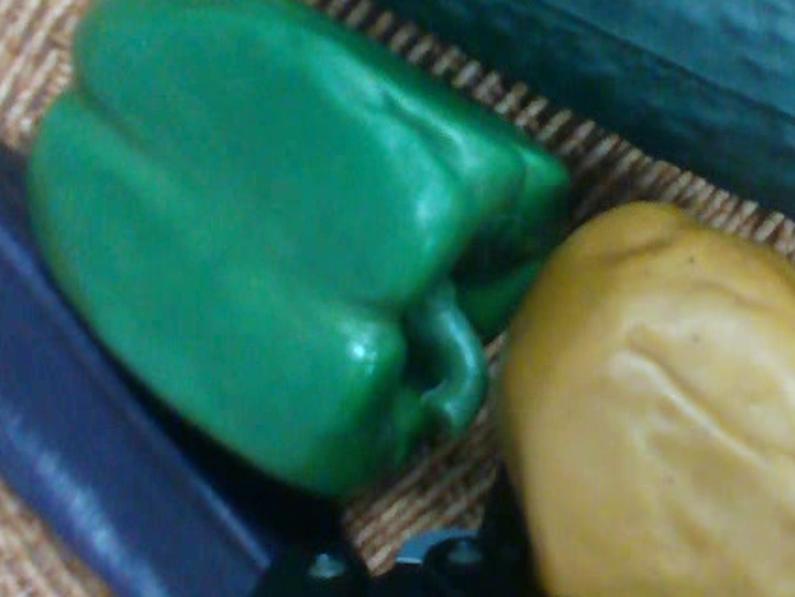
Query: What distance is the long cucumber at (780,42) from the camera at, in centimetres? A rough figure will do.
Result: It's roughly 16 centimetres from the lens.
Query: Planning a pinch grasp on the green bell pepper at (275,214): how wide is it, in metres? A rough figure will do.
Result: Around 0.08 metres, I'd say.
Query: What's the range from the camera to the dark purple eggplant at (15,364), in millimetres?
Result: Depth: 192 millimetres.
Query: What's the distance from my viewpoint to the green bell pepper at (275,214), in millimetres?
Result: The camera is 172 millimetres from the green bell pepper at (275,214).
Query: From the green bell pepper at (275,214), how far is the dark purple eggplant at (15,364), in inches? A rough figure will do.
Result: Somewhere around 2 inches.
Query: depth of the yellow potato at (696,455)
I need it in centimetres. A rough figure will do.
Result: Approximately 13 centimetres.
